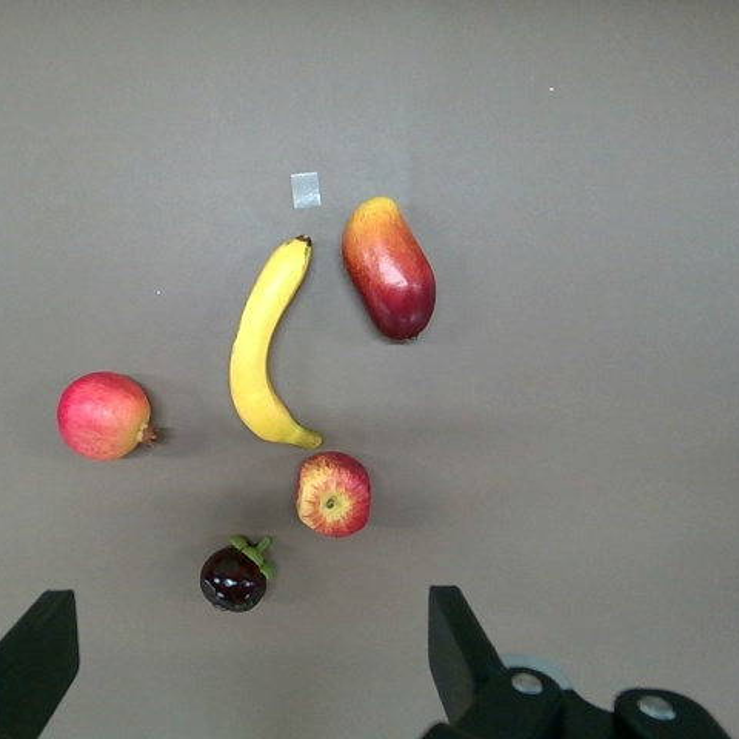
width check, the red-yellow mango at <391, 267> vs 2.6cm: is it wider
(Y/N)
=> Y.
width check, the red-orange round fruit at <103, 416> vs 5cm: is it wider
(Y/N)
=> Y.
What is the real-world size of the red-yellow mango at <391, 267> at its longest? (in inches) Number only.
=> 4.6
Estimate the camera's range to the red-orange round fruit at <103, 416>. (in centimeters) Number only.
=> 49.4
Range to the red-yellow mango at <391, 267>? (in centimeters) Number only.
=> 48.4
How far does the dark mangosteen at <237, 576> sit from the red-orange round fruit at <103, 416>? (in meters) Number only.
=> 0.185
